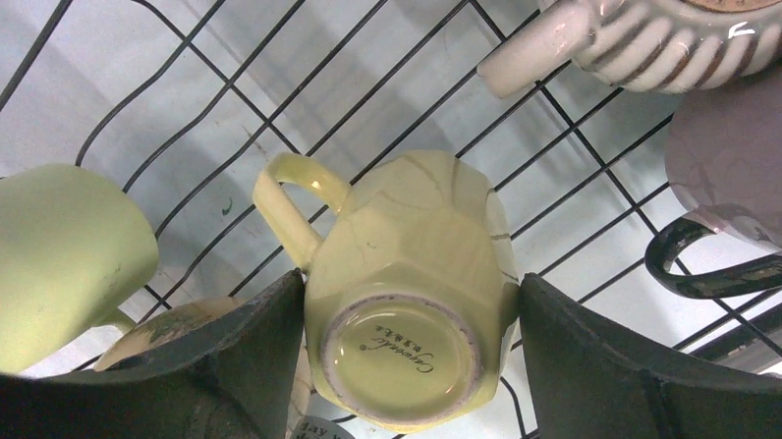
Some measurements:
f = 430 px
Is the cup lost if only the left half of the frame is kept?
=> No.
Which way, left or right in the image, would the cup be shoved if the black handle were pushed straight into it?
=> Left.
